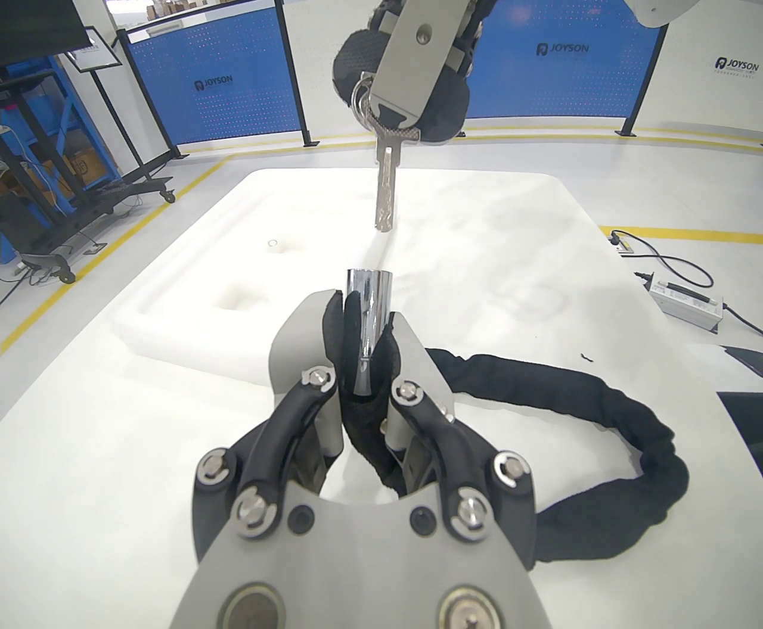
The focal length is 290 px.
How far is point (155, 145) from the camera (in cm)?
280.0
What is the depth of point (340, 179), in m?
0.527
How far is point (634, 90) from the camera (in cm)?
207.0
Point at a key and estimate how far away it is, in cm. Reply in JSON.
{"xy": [385, 190], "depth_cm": 11.7}
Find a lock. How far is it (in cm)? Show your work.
Location: (370, 298)
Endpoints: (361, 394), (370, 269)
Size in the image = sqrt((370 - 361)^2 + (394 - 269)^2) = 125 px
Actual size ≈ 4.9 cm
Depth = focal length * actual size / size in the image = 290 * 4.9 / 125 = 11.4 cm
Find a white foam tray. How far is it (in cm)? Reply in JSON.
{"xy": [179, 334], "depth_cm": 22.3}
